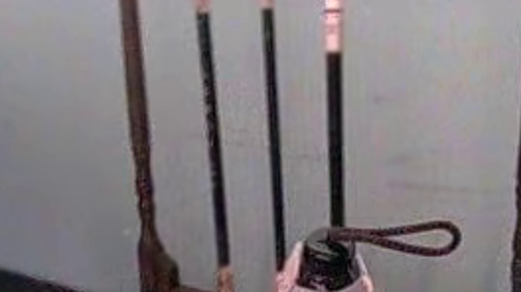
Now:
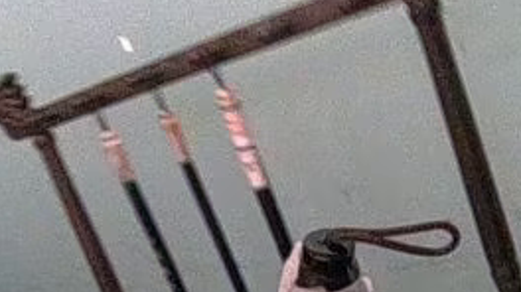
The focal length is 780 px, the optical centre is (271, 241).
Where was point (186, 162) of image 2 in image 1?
[268, 9]
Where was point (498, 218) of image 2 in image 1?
out of view
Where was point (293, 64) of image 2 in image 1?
out of view
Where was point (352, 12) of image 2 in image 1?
out of view
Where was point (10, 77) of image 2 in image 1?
out of view
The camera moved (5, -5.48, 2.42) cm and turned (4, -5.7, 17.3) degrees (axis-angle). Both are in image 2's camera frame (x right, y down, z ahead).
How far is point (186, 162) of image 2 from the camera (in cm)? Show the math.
In image 1: (268, 9)
Lens distortion: small
Without the rotation = (268, 9) rotated by (-4, 5.7, -17.3) degrees = (284, 66)
Parallax in x = 284 − 186 = 98 px
Pixels from centre = 284 − 271 = 13 px
Depth = (focal length × move right − pixels from centre × move ahead) ÷ parallax = (780 × 5 − 13 × 2.42) ÷ 98 = (3900 − 31.46) ÷ 98 = 3868.54 ÷ 98 = 39.5 cm
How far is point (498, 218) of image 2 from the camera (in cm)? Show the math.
In image 1: out of view, so can't triangulate
Depth ≈ 33.7 cm
